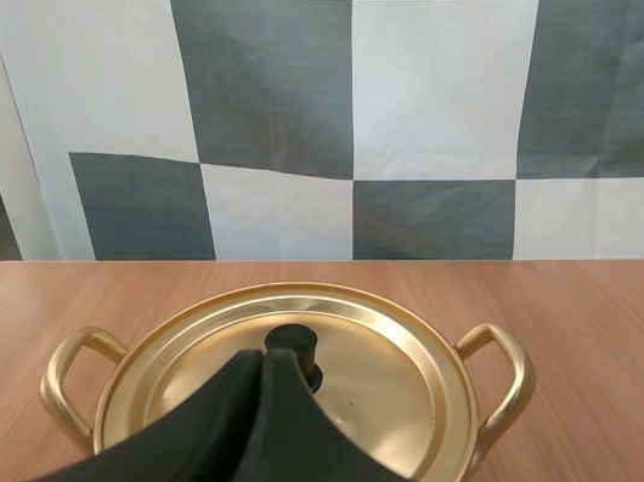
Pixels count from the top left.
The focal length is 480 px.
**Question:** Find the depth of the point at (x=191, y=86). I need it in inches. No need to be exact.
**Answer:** 17 inches.

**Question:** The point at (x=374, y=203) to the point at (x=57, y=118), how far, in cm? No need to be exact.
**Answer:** 34 centimeters.

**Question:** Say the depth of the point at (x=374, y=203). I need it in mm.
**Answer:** 456 millimeters.

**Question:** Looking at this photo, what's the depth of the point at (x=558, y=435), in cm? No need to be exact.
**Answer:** 28 centimeters.

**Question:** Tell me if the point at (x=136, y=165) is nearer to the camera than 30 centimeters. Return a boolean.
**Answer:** False

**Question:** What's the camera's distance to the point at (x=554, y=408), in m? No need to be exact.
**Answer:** 0.30 meters.

